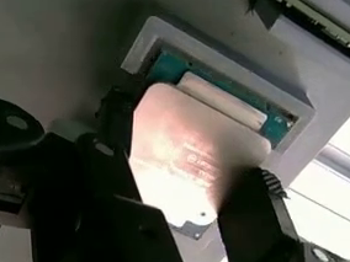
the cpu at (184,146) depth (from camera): 14.6 cm
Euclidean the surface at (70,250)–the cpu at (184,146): 6.2 cm
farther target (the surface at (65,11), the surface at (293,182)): The surface at (293,182)
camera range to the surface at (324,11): 12.3 cm
